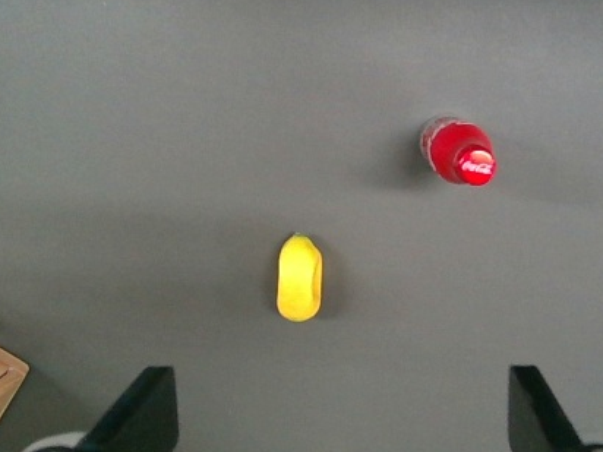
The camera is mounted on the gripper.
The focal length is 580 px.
Between the point at (463, 395) and the point at (409, 15), the one lying at greater depth is the point at (463, 395).
Between the point at (409, 15) and the point at (463, 395), the distance is 41.8 centimeters.
From the lens, the point at (66, 138) is about 59.9 centimeters away.
The camera's distance to the point at (379, 340) comes out to 63.8 centimeters.
The depth of the point at (419, 2) is 53.7 centimeters.
The point at (302, 307) is at a depth of 57.9 centimeters.
